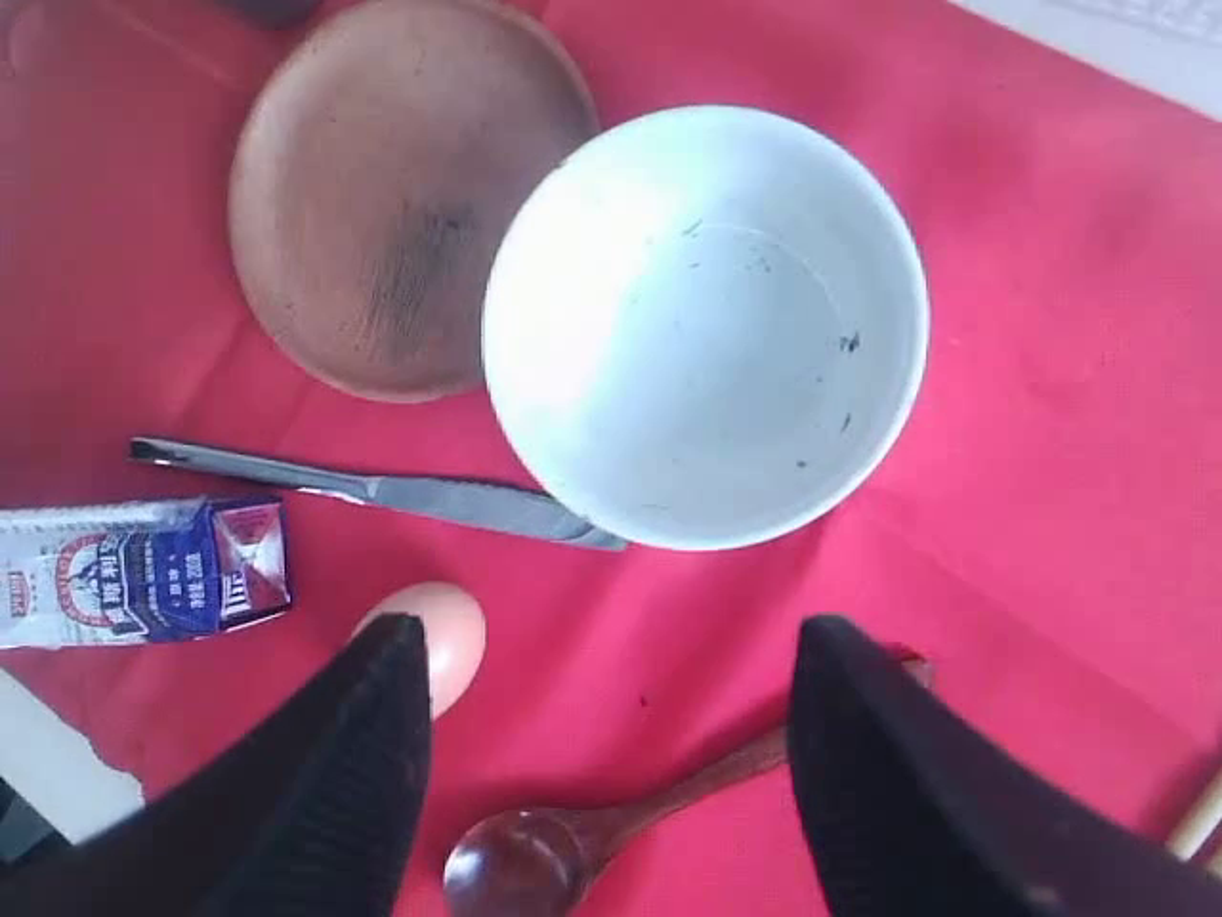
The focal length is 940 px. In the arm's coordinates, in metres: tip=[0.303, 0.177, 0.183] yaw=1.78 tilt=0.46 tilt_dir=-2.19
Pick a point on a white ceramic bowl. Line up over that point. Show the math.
White ceramic bowl: pixel (707, 310)
Where the gripper would land: (771, 536)
Offset right in the image ≈ -0.031 m
Offset up in the image ≈ 0.067 m
Image right, in the arm's axes = (cos(yaw), sin(yaw)) = (cos(1.78), sin(1.78)) = (-0.208, 0.978)
Image up, in the arm's axes = (-sin(yaw), cos(yaw)) = (-0.978, -0.208)
Move = offset right · image right + offset up · image up = -0.031 · (-0.208, 0.978) + 0.067 · (-0.978, -0.208) = (-0.059, -0.044) m
Goal = tip + move = (0.303, 0.177) + (-0.059, -0.044) = (0.244, 0.133) m
Length of the move = √((-0.059)² + (-0.044)²) = 0.074 m
Lined up before moving (within 0.02 m)? 0.074 ≥ 0.02, so no
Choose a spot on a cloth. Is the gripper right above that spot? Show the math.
Cloth: pixel (1033, 539)
Where the gripper would land: (771, 536)
Offset right in the image ≈ 0.071 m
Offset up in the image ≈ -0.004 m
Image right, in the arm's axes = (cos(yaw), sin(yaw)) = (cos(1.78), sin(1.78)) = (-0.208, 0.978)
Image up, in the arm's axes = (-sin(yaw), cos(yaw)) = (-0.978, -0.208)
Move = offset right · image right + offset up · image up = 0.071 · (-0.208, 0.978) + (-0.004) · (-0.978, -0.208) = (-0.011, 0.070) m
Goal = tip + move = (0.303, 0.177) + (-0.011, 0.070) = (0.292, 0.247) m
Length of the move = √((-0.011)² + 0.070²) = 0.071 m
Lined up (within 0.02 m)? 0.071 ≥ 0.02, so no
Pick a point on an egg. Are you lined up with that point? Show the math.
Egg: pixel (447, 610)
Where the gripper would land: (771, 536)
Offset right in the image ≈ -0.110 m
Offset up in the image ≈ -0.035 m
Image right, in the arm's axes = (cos(yaw), sin(yaw)) = (cos(1.78), sin(1.78)) = (-0.208, 0.978)
Image up, in the arm's axes = (-sin(yaw), cos(yaw)) = (-0.978, -0.208)
Move = offset right · image right + offset up · image up = -0.110 · (-0.208, 0.978) + (-0.035) · (-0.978, -0.208) = (0.057, -0.100) m
Goal = tip + move = (0.303, 0.177) + (0.057, -0.100) = (0.360, 0.077) m
Length of the move = √(0.057² + (-0.100)²) = 0.115 m
Lined up (within 0.02 m)? 0.115 ≥ 0.02, so no
